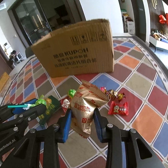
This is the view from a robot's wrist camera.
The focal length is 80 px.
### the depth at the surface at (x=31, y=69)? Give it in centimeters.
The camera is 44.8 centimeters from the surface at (x=31, y=69).

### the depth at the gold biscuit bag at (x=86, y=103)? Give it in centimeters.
The camera is 10.5 centimeters from the gold biscuit bag at (x=86, y=103).

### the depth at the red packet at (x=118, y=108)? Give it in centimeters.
The camera is 14.4 centimeters from the red packet at (x=118, y=108).

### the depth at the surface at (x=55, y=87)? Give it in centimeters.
The camera is 25.7 centimeters from the surface at (x=55, y=87).

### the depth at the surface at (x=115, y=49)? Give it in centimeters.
The camera is 32.9 centimeters from the surface at (x=115, y=49).

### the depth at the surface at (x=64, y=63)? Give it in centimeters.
The camera is 22.9 centimeters from the surface at (x=64, y=63).

